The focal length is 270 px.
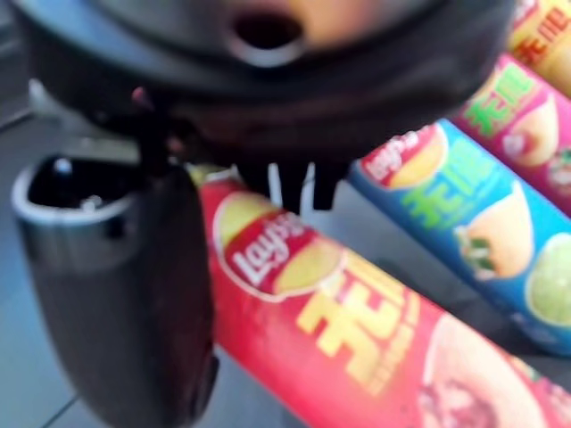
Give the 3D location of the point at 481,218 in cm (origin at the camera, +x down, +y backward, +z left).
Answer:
(-0.3, -13.8, -10.1)

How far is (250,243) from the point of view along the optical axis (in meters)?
0.09

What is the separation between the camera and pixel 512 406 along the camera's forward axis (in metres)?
0.07

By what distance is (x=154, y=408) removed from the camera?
0.07 m

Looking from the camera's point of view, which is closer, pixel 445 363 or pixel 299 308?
pixel 445 363

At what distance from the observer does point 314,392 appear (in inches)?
2.94

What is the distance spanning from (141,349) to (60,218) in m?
0.04

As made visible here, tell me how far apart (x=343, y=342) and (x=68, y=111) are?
9.9 centimetres

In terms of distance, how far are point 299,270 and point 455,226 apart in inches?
3.99

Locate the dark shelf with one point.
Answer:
[54, 356]

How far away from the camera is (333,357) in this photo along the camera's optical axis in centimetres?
9.4

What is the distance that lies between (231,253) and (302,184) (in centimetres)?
4.3

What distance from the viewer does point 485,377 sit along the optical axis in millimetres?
73

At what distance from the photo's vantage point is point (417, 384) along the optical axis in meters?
0.07

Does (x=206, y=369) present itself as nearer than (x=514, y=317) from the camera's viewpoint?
Yes

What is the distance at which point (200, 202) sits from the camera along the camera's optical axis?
0.229ft

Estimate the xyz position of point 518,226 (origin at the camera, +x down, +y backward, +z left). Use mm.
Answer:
(2, -135, -117)

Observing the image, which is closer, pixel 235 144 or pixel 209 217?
pixel 235 144
